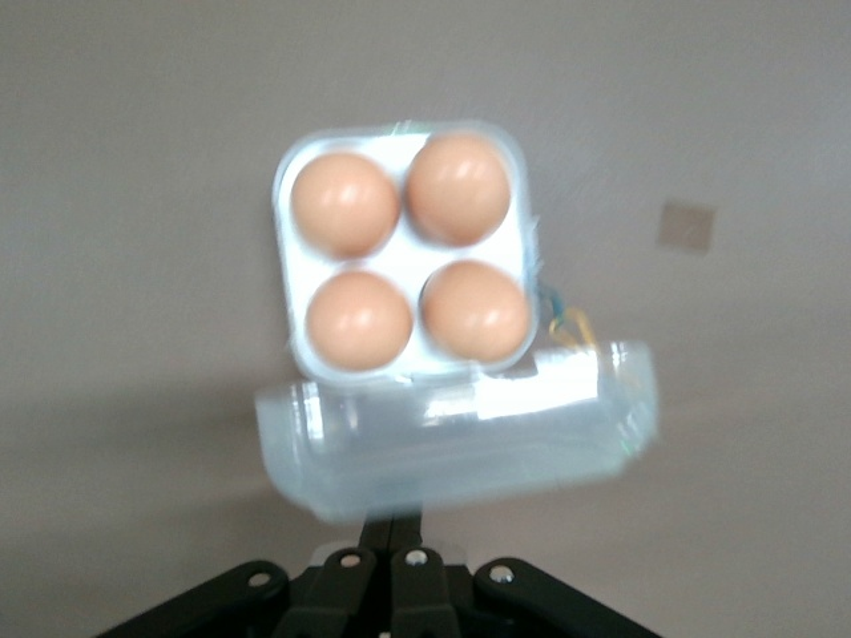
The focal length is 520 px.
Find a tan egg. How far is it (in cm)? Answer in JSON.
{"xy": [343, 200], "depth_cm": 18.3}
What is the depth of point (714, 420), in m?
0.268
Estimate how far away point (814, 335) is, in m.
0.273
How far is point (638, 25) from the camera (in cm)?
24.7
